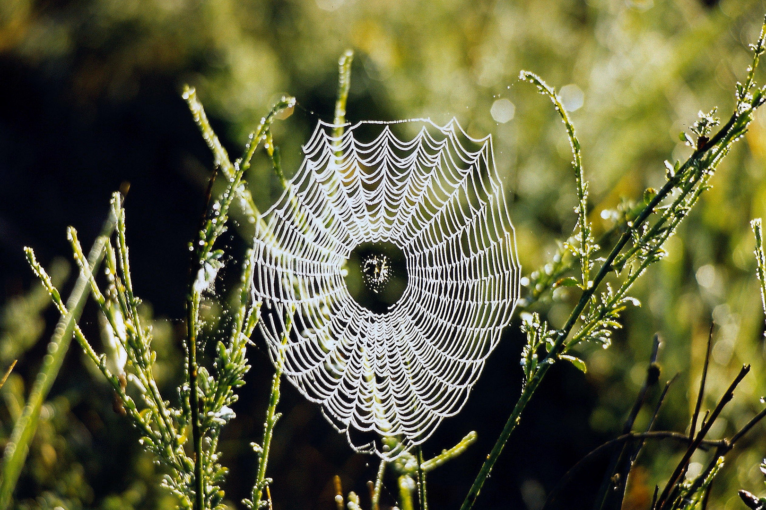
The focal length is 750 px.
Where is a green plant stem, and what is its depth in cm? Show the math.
Location: (342, 91)
Endpoints: (337, 137), (347, 50)
Size in the image = √((347 - 337)² + (137 - 50)²) = 88 px
True size ≈ 4.1 cm
Depth = focal length · true size / size in the image = 750 · 4.1 / 88 = 34.9 cm
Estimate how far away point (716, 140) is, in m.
0.297
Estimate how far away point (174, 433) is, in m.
0.320
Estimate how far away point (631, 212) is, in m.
0.306
